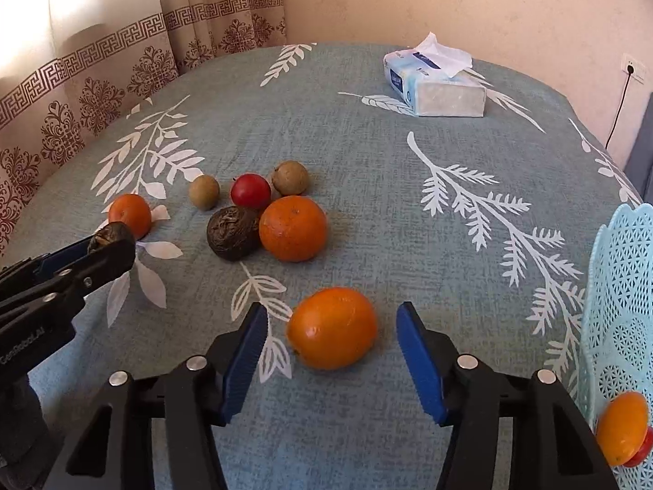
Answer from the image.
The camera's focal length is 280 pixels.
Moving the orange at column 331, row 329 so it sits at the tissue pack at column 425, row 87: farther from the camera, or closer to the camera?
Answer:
farther
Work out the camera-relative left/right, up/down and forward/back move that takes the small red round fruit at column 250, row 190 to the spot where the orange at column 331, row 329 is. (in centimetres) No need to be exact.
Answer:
right 6 / down 7 / back 7
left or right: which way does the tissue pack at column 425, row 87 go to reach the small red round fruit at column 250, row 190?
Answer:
left
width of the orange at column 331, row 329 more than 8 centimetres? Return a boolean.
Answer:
False
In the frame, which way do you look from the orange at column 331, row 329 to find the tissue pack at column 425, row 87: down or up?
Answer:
up
